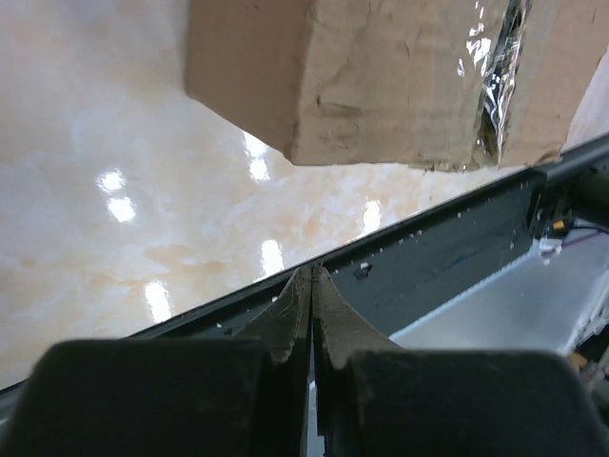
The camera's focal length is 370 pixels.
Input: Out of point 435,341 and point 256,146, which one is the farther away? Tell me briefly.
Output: Point 435,341 is further.
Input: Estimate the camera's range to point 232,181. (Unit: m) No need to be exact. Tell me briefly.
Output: Point 232,181 sits about 0.22 metres away.
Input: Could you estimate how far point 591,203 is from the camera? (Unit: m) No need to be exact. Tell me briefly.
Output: That's 0.44 metres.
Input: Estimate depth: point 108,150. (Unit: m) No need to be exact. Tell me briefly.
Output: The camera is 0.17 metres from point 108,150.
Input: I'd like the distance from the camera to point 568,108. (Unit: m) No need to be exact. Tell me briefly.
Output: Its depth is about 0.18 metres.
